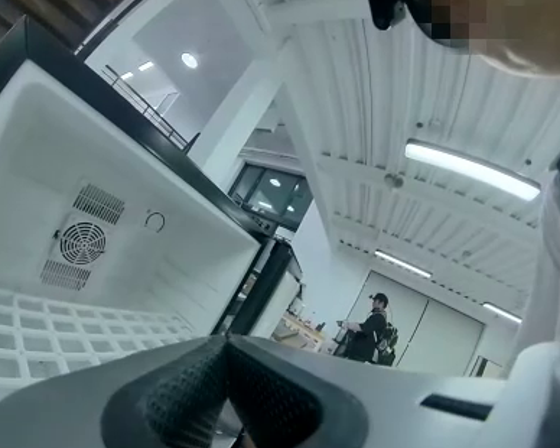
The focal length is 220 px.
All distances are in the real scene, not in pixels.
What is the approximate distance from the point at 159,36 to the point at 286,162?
3.414m

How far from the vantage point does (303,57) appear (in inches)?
69.22

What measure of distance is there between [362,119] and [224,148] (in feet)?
5.138

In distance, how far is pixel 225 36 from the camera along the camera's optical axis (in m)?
2.077

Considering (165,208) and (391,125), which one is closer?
(165,208)

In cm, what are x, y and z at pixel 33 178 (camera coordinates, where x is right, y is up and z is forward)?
(-33.3, 7.2, 18.0)

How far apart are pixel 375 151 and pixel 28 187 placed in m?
2.872

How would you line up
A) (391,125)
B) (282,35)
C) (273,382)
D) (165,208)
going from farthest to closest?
(391,125), (282,35), (165,208), (273,382)

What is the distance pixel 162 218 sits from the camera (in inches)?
16.18

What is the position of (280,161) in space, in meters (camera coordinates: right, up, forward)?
(0.043, 1.416, 4.908)

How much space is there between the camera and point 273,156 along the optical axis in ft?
16.238

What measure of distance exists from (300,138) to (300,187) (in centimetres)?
284.5

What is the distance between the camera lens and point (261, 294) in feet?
1.193

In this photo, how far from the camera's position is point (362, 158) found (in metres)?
2.753

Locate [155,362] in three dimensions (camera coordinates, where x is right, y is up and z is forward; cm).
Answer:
(-4.6, -5.5, 6.7)

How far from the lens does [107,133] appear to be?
0.122m

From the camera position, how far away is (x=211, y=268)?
37.9cm

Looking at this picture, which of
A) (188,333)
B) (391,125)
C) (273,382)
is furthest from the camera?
(391,125)

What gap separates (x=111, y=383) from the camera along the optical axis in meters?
0.048

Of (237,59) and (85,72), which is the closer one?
(85,72)

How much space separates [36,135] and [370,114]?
8.071ft

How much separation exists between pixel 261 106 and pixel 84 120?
5.572ft

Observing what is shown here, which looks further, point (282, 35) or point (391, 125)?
point (391, 125)
